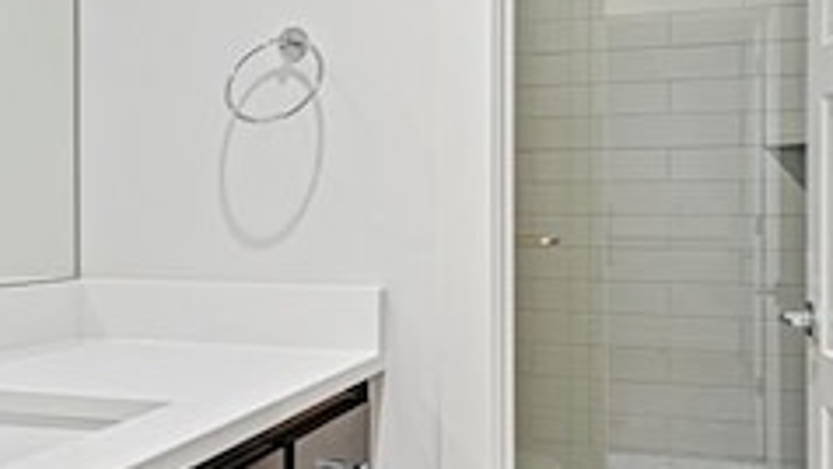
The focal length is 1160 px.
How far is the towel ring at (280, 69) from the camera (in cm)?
182.2
